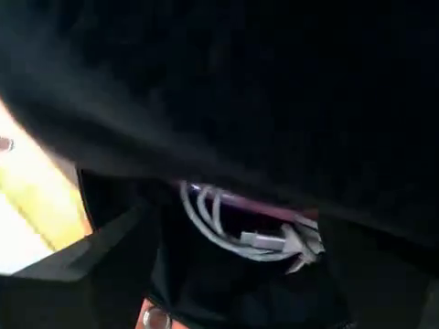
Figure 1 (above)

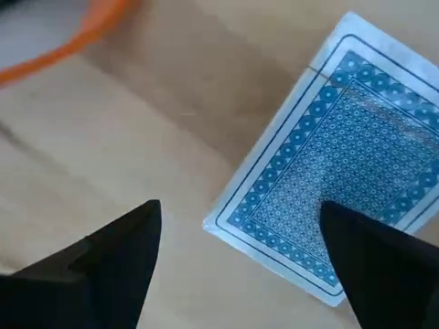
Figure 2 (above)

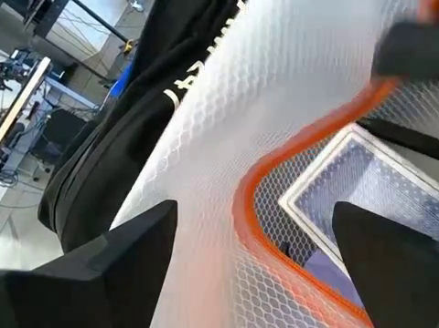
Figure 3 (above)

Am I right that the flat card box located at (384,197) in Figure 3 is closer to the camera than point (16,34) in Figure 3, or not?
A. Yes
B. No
A. Yes
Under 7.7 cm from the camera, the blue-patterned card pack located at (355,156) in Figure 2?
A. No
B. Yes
A. No
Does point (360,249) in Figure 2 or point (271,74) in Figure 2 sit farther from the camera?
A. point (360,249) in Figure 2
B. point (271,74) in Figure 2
B. point (271,74) in Figure 2
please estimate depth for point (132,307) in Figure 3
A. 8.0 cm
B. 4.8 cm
A. 8.0 cm
